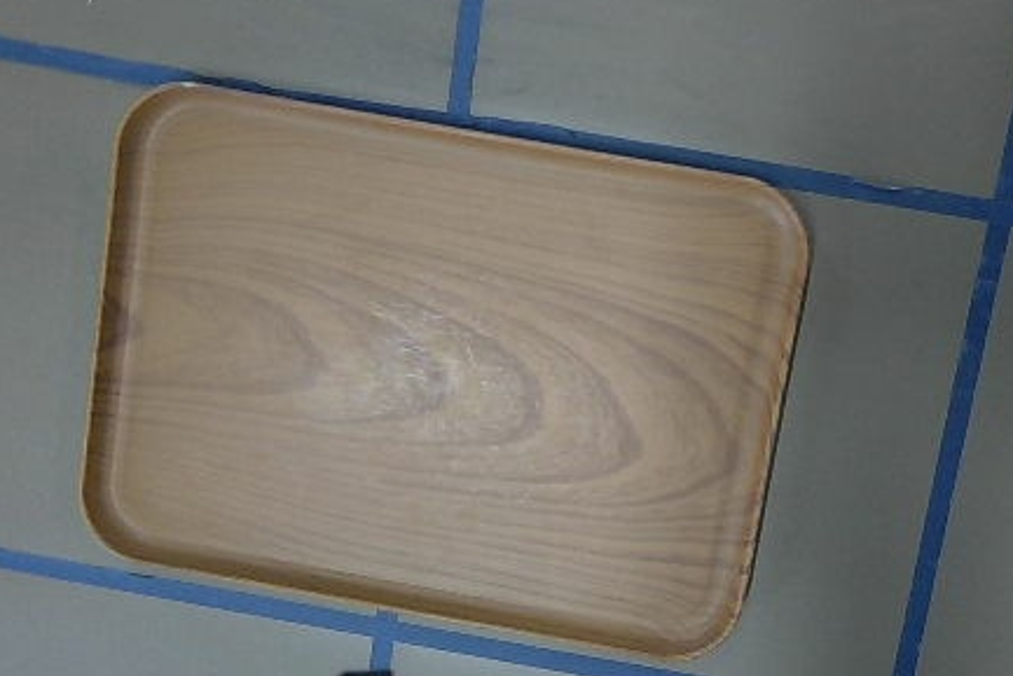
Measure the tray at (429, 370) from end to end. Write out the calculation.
Physical span ≈ 31.0 cm
Edges: (101, 314), (775, 429)
Span in the image = sqrt((775 - 101)^2 + (429 - 314)^2) = 684 px
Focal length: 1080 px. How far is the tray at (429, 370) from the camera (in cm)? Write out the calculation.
Depth = focal length * physical span / span in the image = 1080 * 31.0 / 684 = 48.9 cm
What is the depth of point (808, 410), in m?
0.490
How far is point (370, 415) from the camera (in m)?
0.498
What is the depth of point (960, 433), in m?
0.488
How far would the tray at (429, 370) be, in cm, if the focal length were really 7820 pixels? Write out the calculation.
Depth = focal length * physical span / span in the image = 7820 * 31.0 / 684 = 354.4 cm
